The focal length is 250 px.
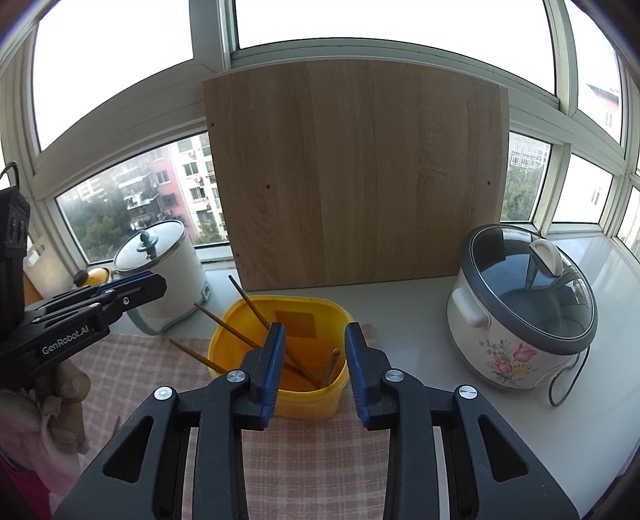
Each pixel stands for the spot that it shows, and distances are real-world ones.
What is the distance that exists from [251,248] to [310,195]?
0.483 feet

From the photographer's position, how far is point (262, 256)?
1.489 feet

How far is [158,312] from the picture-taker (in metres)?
0.385

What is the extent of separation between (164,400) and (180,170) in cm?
55.2

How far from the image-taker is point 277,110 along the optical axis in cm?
32.1

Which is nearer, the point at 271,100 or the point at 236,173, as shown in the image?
the point at 271,100

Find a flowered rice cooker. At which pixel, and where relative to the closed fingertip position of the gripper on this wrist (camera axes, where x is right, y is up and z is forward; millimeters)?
[520, 308], offset (269, -19, 108)

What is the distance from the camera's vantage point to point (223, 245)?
594 millimetres

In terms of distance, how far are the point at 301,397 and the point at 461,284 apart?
0.255 meters

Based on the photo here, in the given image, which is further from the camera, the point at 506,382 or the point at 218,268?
the point at 218,268

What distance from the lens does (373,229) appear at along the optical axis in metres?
0.427

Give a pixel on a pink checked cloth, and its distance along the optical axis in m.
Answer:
(312,456), 0.246 m

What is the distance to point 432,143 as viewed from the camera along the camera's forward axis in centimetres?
34.2

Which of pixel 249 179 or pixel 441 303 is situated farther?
pixel 441 303

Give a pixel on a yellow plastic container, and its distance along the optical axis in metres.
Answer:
[320,394], 0.189 metres

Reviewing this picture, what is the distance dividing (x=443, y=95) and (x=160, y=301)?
612mm

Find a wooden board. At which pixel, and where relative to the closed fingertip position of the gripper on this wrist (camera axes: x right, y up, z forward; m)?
(356, 176), offset (0.066, 0.182, 0.249)

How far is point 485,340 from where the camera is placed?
0.253m

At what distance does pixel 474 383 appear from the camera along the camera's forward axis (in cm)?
29.3

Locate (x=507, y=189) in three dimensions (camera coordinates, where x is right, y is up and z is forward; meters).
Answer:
(0.548, 0.219, 0.517)

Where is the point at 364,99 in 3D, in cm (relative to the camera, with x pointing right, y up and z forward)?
(7.5, 25.7, 31.1)
